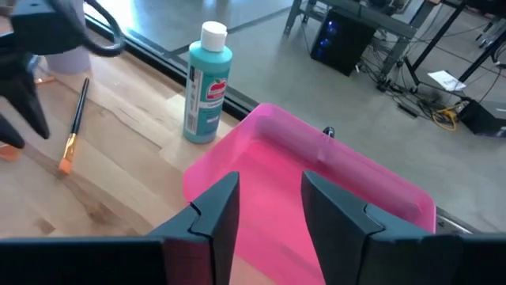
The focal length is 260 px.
Question: Sideways and up-down adjustment to point the claw at the blue bottle seen at <209, 60>? Report lengths in cm. Round it.
Answer: left 6, up 4

Question: Left or right of the claw is the orange-tipped brush seen at <66, 163>?
Answer: left

Question: What advance is still needed to bring the fingertips level with the orange-tipped brush seen at <66, 163>? Report lengths in cm. Round it. Just the number.
Answer: 17

Question: Is the pink tray seen at <273, 147> less than 22 centimeters from the gripper's fingertips? Yes or no?
Answer: no

Question: How far does the TCP still need to travel forward to reach the level of the blue bottle seen at <209, 60>? Report lengths in cm. Round it. Just the number.
Answer: 20

